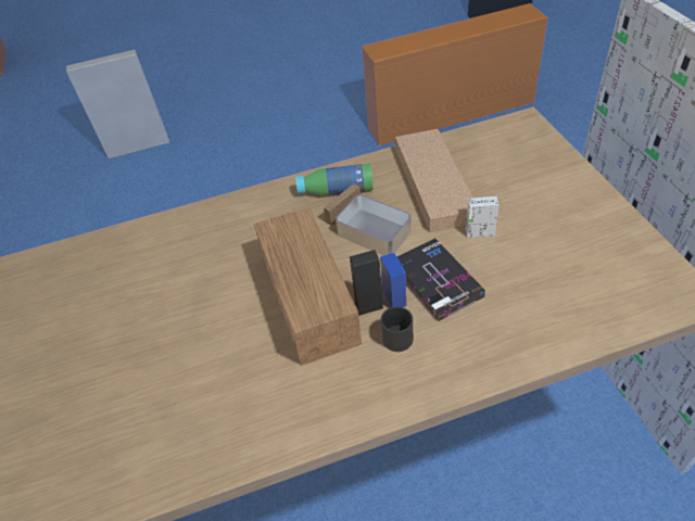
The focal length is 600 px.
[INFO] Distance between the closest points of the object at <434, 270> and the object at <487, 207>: 51 mm
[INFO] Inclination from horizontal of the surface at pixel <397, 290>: 90°
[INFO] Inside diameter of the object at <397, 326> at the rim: 40 mm
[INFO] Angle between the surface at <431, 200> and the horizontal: 0°
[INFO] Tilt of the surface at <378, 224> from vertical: 90°
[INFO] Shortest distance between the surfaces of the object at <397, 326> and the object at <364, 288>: 34 mm
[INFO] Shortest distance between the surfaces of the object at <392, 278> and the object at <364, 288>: 11 mm
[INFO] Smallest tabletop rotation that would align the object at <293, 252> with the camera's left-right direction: 71°
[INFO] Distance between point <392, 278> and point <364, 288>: 42 mm
